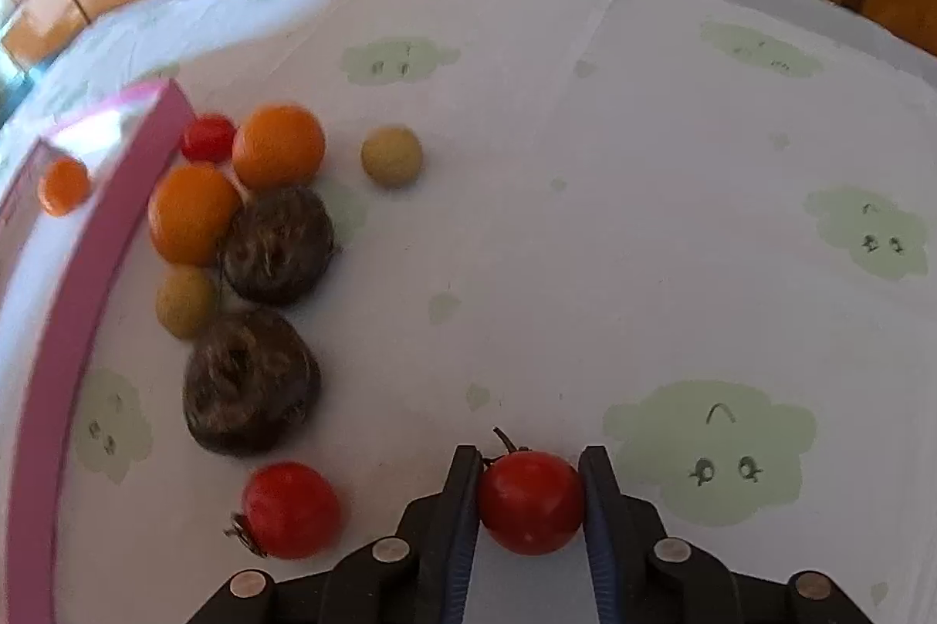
camera to the orange at 279,144 distance pls
1. 14.7 cm
2. 29.7 cm
3. 59.8 cm
4. 7.3 cm
Answer:
1
What would you say the width of the red stemmed tomato at 529,489 is?
1. 0.6 cm
2. 1.2 cm
3. 2.5 cm
4. 0.3 cm
Answer:
3
depth of the red stemmed tomato at 529,489
1. 5.2 cm
2. 10.0 cm
Answer:
2
